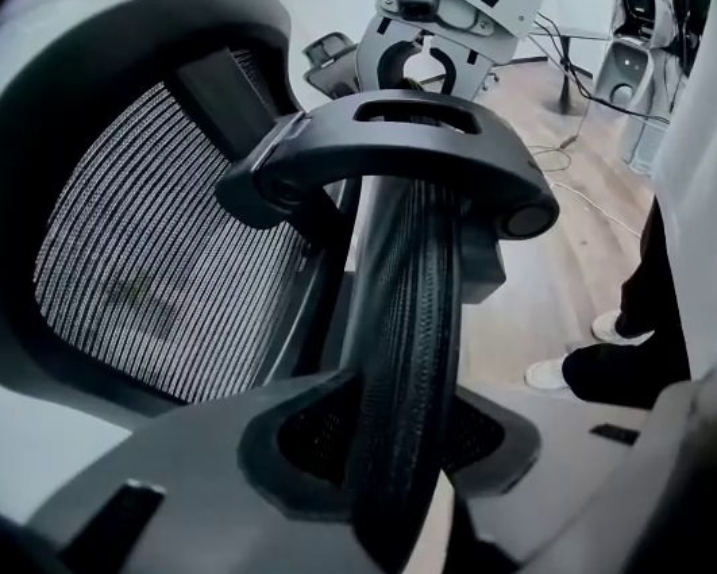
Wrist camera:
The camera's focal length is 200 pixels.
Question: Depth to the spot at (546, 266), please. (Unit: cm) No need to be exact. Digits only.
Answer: 65

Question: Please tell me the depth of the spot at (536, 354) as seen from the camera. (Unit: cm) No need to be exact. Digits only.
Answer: 58

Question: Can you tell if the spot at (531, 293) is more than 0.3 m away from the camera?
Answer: Yes.

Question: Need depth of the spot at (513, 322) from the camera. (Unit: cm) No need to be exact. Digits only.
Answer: 67

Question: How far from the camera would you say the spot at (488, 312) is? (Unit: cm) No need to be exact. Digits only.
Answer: 74

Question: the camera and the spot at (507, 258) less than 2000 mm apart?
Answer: Yes.

